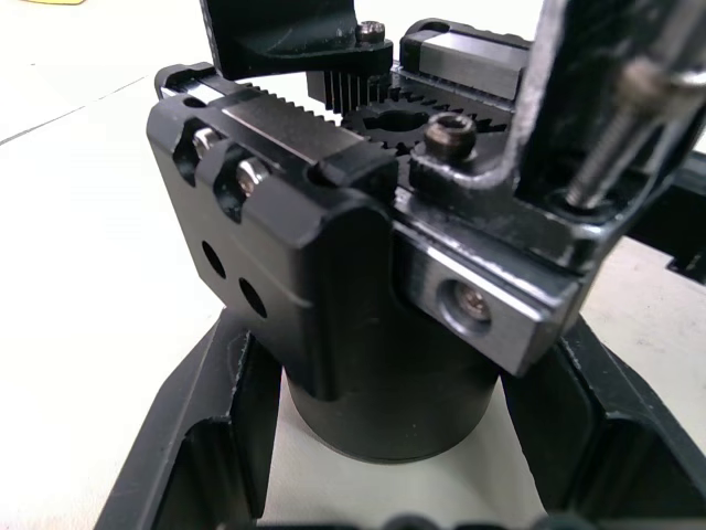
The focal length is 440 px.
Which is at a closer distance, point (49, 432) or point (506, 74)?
point (506, 74)

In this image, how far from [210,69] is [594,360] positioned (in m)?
0.07

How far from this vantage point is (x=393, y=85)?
7.2cm

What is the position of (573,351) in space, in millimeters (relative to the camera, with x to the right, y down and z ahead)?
(33, 13, 65)

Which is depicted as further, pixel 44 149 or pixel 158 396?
pixel 44 149

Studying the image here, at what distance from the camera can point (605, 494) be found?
0.06 m

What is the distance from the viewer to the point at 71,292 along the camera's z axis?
0.12 m

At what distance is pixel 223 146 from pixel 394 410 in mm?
50

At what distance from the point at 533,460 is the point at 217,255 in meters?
0.06

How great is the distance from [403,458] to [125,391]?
64 millimetres

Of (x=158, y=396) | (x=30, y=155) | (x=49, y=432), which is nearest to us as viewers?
(x=158, y=396)

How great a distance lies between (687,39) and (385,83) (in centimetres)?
4.5

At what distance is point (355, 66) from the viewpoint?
2.78 inches

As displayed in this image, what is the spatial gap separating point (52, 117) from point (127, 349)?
6.62 inches

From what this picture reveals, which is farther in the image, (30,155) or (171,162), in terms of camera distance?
(30,155)

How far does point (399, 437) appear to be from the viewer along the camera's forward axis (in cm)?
7.9

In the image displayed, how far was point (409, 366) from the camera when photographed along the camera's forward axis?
2.57 inches

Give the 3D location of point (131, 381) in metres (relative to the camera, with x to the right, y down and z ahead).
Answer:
(-0.051, 0.027, 0.101)

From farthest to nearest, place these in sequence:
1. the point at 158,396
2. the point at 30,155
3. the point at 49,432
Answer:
the point at 30,155 → the point at 49,432 → the point at 158,396

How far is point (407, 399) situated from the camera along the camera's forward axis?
0.07m

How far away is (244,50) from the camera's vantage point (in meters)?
0.07

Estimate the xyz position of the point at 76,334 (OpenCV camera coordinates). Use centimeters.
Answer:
(-7.0, 1.8, 11.1)

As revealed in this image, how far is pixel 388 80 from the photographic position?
0.07m
